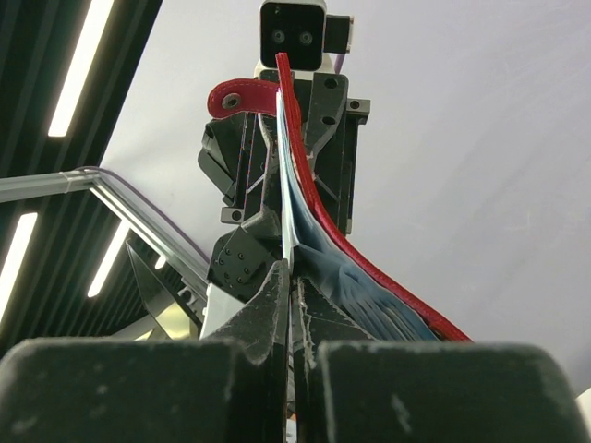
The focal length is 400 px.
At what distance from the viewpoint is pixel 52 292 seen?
3083mm

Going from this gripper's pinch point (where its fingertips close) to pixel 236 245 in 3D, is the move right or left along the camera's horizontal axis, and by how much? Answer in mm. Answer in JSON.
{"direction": "left", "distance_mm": 47}

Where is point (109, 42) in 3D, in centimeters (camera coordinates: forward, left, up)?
(214.9, 100.8, 96.8)

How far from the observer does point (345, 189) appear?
23.7 cm

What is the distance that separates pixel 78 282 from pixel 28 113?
174.3cm

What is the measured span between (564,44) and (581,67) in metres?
0.04

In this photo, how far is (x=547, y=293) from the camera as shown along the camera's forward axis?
0.58 metres

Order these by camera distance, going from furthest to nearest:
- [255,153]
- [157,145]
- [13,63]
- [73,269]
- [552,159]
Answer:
[73,269]
[13,63]
[157,145]
[552,159]
[255,153]

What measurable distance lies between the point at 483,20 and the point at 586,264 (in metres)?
0.36

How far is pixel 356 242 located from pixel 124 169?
0.53 metres

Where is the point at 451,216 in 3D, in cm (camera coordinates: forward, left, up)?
(60.7, -23.7, 0.8)

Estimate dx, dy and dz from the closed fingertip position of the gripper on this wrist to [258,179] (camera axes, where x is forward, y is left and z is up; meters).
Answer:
(0.086, 0.020, 0.042)

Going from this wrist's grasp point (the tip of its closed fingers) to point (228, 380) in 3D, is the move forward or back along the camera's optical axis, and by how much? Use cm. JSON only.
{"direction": "back", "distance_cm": 11.5}

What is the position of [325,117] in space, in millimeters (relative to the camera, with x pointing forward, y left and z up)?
(220, -16, 57)

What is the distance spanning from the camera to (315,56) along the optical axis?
0.867ft

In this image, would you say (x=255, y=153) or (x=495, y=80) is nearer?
(x=255, y=153)

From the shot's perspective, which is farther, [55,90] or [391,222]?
[55,90]

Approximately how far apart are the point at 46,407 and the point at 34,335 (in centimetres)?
393.7

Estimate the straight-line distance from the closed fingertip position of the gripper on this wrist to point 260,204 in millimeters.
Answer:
84

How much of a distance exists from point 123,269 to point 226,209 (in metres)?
3.90

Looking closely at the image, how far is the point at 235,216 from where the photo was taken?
0.24 meters

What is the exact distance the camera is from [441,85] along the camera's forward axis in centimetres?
57.3

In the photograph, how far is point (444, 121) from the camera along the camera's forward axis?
22.92 inches

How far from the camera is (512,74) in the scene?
0.54 metres

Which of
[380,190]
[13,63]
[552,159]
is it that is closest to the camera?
[552,159]

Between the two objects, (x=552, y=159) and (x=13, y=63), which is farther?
(x=13, y=63)

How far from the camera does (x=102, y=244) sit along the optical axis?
10.713 feet
